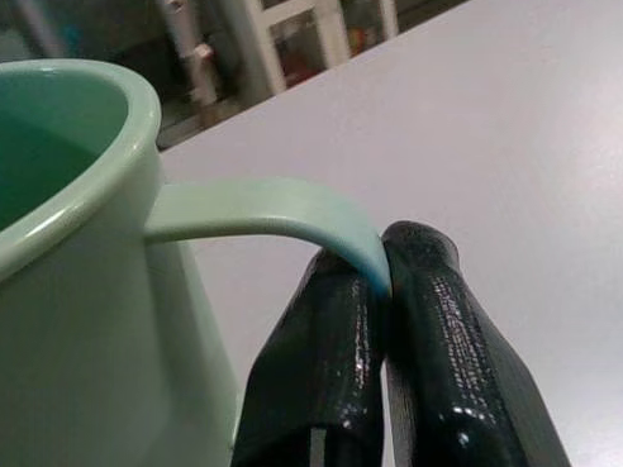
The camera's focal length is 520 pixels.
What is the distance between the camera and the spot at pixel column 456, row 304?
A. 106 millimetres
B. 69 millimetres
B. 69 millimetres
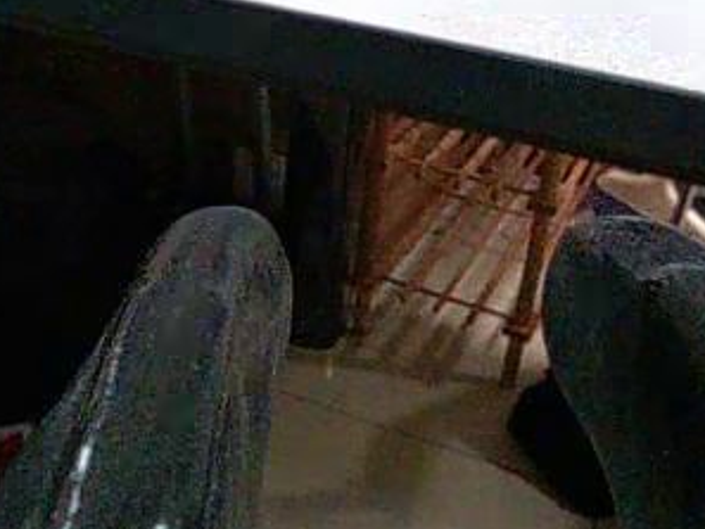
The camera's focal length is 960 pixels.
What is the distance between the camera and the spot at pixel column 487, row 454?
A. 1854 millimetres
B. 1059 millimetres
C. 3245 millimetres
B. 1059 millimetres
